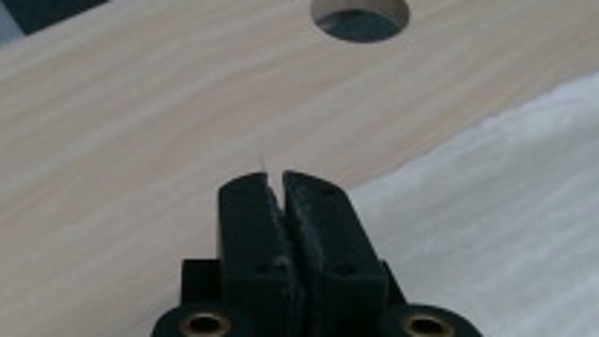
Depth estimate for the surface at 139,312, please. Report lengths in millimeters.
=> 215 millimeters
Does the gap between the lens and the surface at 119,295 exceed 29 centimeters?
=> No
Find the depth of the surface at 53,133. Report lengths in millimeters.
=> 264 millimeters
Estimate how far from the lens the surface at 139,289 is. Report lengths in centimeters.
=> 22.0 centimeters
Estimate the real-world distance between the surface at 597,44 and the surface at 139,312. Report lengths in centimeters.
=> 24.4 centimeters
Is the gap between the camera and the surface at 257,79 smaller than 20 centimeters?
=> No
